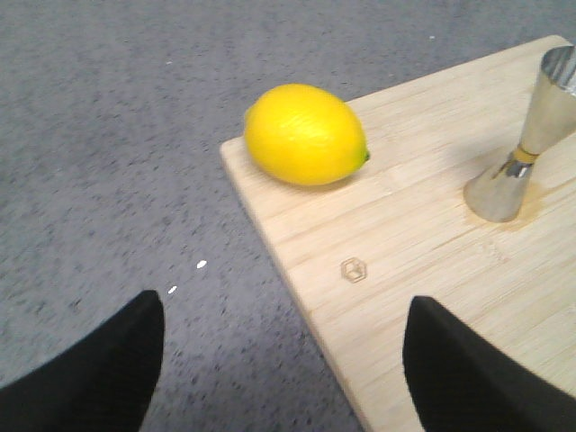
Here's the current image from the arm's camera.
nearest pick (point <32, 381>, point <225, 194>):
point <32, 381>
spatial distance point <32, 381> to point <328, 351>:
204 millimetres
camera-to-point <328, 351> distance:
257 millimetres
